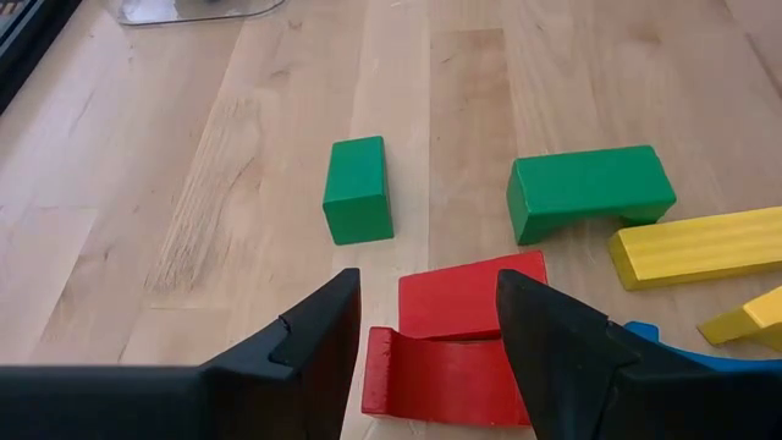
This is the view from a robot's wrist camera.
Q1. To slide the yellow block @ 717,246 toward the centre of the photo, which side of it should I push, right or left?
A1. right

Q2. When the gripper slides sideways to push the yellow block @ 717,246, which side of the gripper trails, left or right, from the camera's view?
A2. left

Q3. Which way in the image should the smooth red block @ 446,295 be dragged so it ends up nearer the green block @ 568,187, left or right?
A3. right

Q4. Which side of the smooth red block @ 446,295, right or left in the camera view, faces away from the green block @ 568,187?
A4. left

